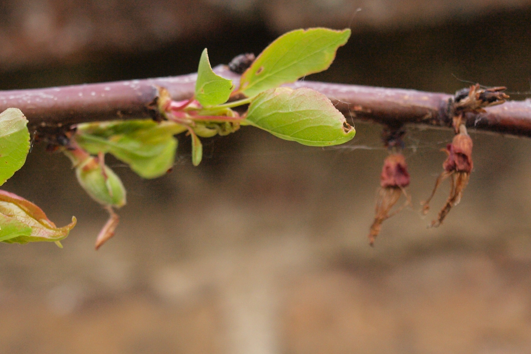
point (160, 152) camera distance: 28.4 cm
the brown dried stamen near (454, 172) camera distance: 23.9 cm
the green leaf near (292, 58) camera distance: 23.7 cm
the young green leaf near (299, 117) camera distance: 22.4 cm
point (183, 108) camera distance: 25.0 cm
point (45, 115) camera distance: 25.1 cm
